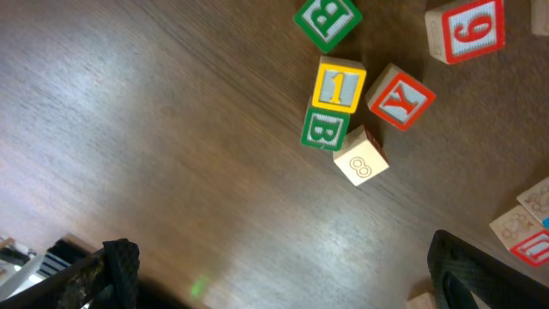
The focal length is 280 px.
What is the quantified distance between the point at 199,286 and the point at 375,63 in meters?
0.337

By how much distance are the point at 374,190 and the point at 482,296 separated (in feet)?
0.620

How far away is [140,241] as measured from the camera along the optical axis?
0.343 meters

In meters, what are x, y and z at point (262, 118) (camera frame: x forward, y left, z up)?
(0.237, 0.010, 0.031)

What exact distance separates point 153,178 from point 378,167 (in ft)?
0.722

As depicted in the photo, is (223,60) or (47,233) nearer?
(223,60)

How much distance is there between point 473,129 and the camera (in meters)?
0.212

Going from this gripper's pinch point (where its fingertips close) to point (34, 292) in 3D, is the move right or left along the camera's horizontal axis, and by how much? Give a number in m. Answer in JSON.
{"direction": "left", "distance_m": 0.052}

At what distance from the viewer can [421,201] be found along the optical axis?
0.248 m

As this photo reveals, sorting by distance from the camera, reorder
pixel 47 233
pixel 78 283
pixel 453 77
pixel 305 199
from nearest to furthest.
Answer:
pixel 78 283
pixel 453 77
pixel 305 199
pixel 47 233

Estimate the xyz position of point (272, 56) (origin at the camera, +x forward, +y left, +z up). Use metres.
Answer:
(0.212, 0.002, 0.075)

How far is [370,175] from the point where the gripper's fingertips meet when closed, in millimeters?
138

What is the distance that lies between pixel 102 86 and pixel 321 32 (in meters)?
0.200

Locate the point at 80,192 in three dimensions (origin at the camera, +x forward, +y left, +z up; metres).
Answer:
(0.321, 0.226, -0.044)

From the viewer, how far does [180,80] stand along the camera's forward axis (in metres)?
0.234

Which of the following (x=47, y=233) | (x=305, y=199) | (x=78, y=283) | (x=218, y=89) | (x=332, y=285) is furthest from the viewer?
(x=47, y=233)

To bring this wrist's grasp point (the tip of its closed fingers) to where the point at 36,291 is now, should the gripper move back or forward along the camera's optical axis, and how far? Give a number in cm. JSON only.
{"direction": "back", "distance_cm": 3.4}

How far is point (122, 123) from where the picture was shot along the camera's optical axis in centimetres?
26.4

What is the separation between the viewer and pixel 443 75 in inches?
7.81

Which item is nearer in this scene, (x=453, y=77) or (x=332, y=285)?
(x=453, y=77)

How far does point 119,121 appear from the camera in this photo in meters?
0.264

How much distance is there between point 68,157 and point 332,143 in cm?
28.1

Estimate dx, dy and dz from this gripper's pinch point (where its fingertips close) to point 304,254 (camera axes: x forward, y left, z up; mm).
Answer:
(209, -33, -75)

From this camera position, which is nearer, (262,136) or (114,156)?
(262,136)

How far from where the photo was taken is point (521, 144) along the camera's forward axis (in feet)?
0.693

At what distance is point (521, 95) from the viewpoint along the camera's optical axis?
0.196 metres

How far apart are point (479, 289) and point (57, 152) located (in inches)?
14.43
